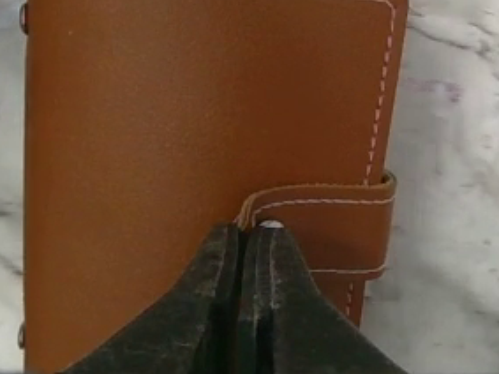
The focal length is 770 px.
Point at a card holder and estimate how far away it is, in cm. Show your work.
Pixel: (215, 62)
Opposite edges: (25, 158), (383, 163)
Size in pixels = sqrt((383 - 25)**2 + (163 - 158)**2) = 358 px
Actual size ~ 7.4 cm
Distance = focal length * actual size / size in pixels = 770 * 7.4 / 358 = 15.9 cm
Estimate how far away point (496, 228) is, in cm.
18.0
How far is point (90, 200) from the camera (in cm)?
15.9
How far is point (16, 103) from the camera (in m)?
0.223
